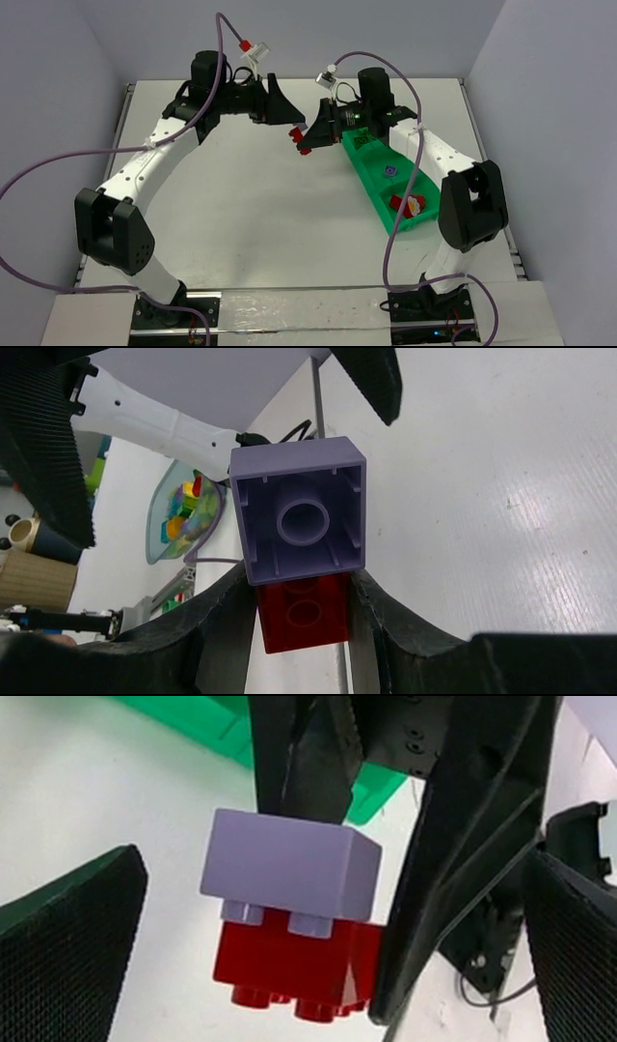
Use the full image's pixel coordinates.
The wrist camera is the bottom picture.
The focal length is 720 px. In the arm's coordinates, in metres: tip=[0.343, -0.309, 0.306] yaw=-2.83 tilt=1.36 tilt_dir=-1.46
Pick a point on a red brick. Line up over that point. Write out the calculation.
Red brick: at (301, 966)
Going straight down, the gripper lands at: (311, 867)
Gap right in the image ≈ 0.009 m
Gap up in the image ≈ -0.019 m
Image right, in the arm's axes = (cos(yaw), sin(yaw)) = (cos(-2.83), sin(-2.83)) = (-0.952, -0.307)
Image up, in the arm's axes = (-sin(yaw), cos(yaw)) = (0.307, -0.952)
Move = gap right × image right + gap up × image up = 0.009 × (-0.952, -0.307) + (-0.019) × (0.307, -0.952) = (-0.014, 0.015) m
Target = tip + move = (0.343, -0.309) + (-0.014, 0.015) = (0.329, -0.294) m
Length of the move = √((-0.014)² + 0.015²) = 0.021 m
Lined up before moving (within 0.02 m)? 0.021 ≥ 0.02, so no
